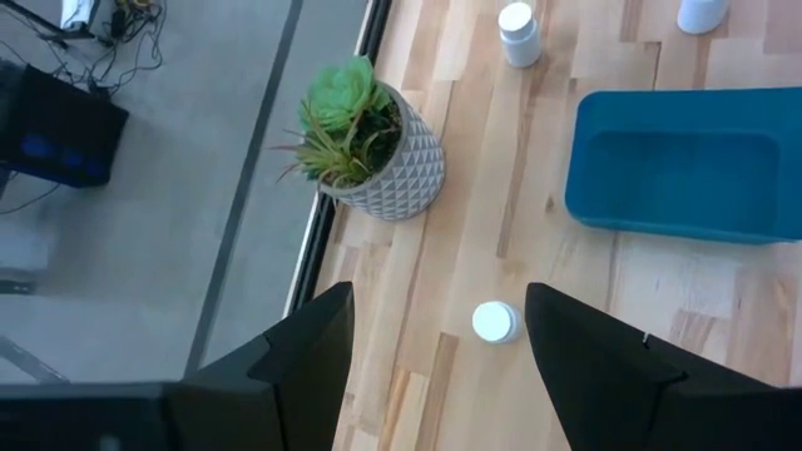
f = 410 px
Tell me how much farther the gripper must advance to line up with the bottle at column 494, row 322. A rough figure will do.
9 inches
